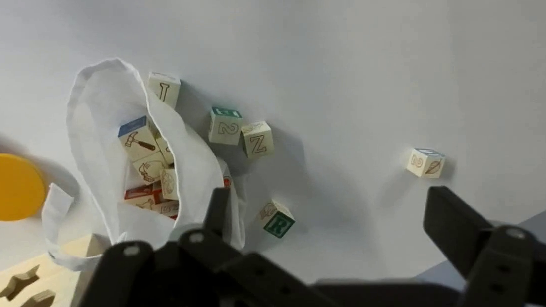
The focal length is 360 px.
For this photo, is the lone block located at (425, 163) or the yellow disc located at (3, 187) closer to the camera?

the yellow disc

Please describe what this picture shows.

A black robotic gripper is positioned above a white surface with a white fabric bag of small lettered blocks, several loose blocks, a round yellow object and part of a wooden item with cut-out shapes.

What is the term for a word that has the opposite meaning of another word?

A word with the opposite meaning of another is called an antonym.

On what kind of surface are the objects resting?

A plain white surface

How far would I have to move to get from the lone block located at (425, 163) to the pale block located at (257, 139) in a straight line?

21.7 cm

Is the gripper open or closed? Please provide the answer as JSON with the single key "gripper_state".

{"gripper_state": "open"}

